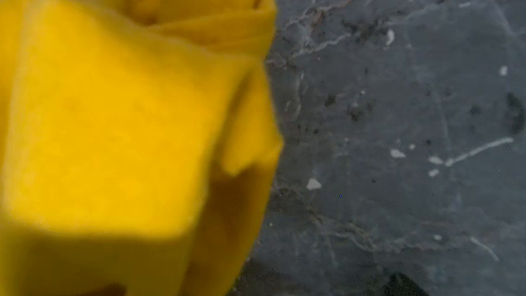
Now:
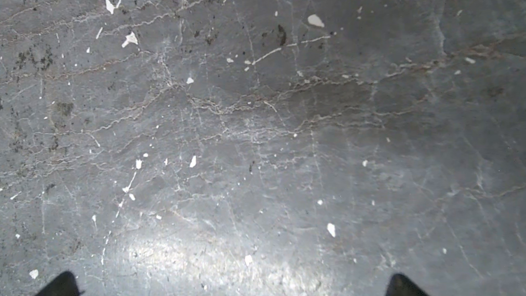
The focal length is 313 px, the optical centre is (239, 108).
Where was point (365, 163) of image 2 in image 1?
out of view
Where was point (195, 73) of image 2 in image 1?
[325, 172]
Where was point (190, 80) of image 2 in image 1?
[316, 184]
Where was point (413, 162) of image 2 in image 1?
out of view
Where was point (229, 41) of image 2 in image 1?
[397, 118]
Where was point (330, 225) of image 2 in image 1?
out of view
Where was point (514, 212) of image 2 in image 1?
out of view
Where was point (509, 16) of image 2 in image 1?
out of view
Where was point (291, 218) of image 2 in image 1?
out of view
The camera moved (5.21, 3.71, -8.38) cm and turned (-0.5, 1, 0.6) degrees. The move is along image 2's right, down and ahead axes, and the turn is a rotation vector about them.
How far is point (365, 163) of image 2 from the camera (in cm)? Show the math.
Same point in image 1: out of view, so can't triangulate
Depth ~ 16.4 cm
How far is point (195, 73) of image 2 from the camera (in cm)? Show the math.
Same point in image 1: (325, 172)
Lens distortion: small
Without the rotation = (325, 172) rotated by (0.5, -1, -0.6) degrees = (320, 168)
Disparity in x = 320 - 195 = 125 px
Pixels from centre = 320 - 239 = 81 px
Depth = (focal length * move right - pixels from centre * move ahead) / disparity = (313 * 5.21 - 81 * (-8.38)) / 125 = (1630.73 - (-678.78)) / 125 = 2309.51 / 125 = 18.5 cm
